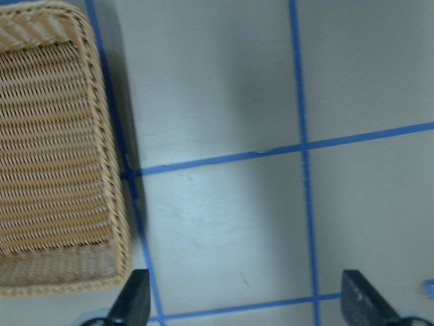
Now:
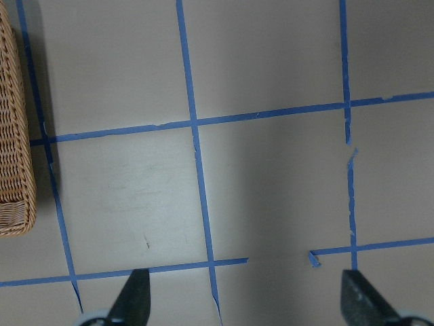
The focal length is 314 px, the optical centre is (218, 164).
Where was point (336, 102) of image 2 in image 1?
out of view
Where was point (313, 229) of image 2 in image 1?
[431, 256]
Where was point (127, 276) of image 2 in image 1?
[223, 314]
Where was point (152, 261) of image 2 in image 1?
[250, 298]
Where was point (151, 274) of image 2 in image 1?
[250, 311]
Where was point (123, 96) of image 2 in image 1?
[220, 121]
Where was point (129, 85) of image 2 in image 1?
[226, 107]
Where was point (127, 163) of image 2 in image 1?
[223, 195]
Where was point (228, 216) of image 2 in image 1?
[338, 248]
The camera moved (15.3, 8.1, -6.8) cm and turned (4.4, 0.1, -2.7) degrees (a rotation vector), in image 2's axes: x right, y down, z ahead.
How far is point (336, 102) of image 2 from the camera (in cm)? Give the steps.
Same point in image 1: out of view, so can't triangulate
Depth ≈ 49.1 cm
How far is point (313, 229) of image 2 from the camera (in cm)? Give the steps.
Same point in image 1: (431, 256)
Lens distortion: small
Corrected for the turn = (431, 256) rotated by (-4.4, -0.1, 2.7) degrees = (431, 293)
Parallax in x = 431 − 313 = 118 px
Pixels from centre = 431 − 218 = 213 px
Depth = (focal length × move right − pixels from centre × move ahead) ÷ parallax = (314 × 15.3 − 213 × (-6.8)) ÷ 118 = (4804.2 − (-1448.4)) ÷ 118 = 6252.6 ÷ 118 = 53.0 cm
